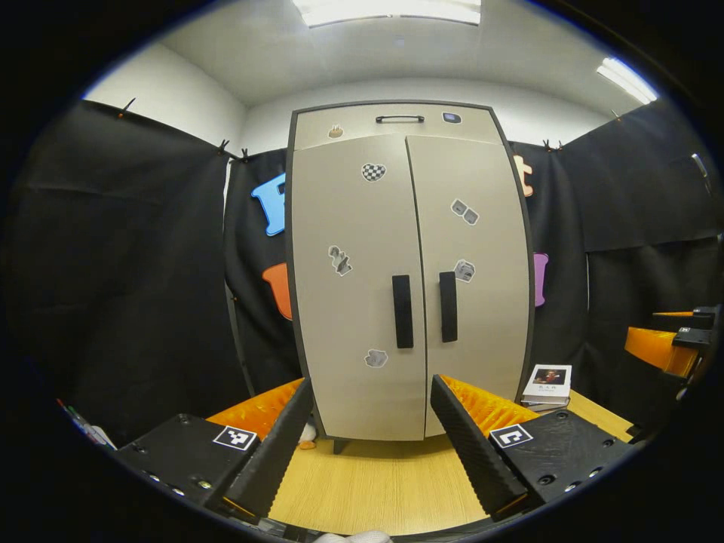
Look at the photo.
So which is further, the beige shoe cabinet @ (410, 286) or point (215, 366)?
Point (215, 366)
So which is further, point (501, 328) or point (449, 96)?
Point (449, 96)
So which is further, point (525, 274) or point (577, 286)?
Point (577, 286)
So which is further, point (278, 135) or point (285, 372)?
Point (278, 135)
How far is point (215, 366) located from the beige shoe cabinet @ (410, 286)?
About 95.7cm
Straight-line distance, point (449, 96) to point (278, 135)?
About 131.3cm
